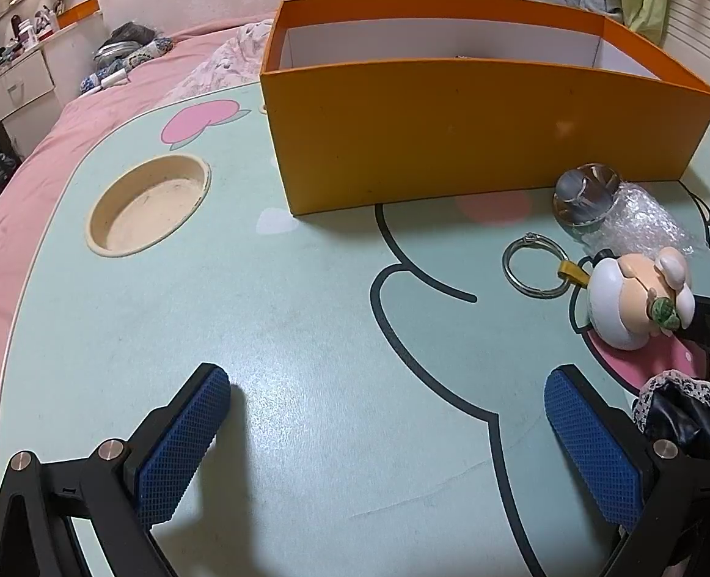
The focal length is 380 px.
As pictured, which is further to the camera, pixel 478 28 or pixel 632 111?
pixel 478 28

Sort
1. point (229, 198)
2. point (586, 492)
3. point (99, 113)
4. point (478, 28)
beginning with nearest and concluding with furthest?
point (586, 492)
point (229, 198)
point (478, 28)
point (99, 113)

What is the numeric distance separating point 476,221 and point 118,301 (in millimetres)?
163

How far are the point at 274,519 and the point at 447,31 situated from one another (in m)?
0.274

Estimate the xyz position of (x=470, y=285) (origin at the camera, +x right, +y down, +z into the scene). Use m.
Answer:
(0.043, -0.001, 0.137)

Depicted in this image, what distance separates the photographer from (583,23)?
0.188m

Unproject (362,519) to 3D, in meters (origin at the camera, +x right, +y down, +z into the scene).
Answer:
(0.001, 0.067, 0.094)

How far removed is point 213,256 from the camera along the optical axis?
154mm

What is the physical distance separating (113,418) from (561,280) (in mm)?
181

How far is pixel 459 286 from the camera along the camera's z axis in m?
0.137

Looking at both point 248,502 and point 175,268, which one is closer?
point 248,502

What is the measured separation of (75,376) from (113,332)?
1.07 inches

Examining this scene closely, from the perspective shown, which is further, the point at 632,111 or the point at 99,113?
the point at 99,113

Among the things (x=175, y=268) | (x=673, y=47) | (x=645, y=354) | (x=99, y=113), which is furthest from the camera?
(x=99, y=113)

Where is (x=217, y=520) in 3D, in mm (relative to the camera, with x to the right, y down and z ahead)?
(-43, 71, 94)

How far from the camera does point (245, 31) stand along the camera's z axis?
801 mm

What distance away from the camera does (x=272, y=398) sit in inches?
4.62

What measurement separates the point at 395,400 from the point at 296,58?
8.32 inches

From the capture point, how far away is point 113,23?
39.92 inches

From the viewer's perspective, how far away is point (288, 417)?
0.113 meters

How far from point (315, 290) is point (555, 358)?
9.1 centimetres

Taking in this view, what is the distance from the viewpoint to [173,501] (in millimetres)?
74

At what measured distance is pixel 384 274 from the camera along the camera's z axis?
0.143 m
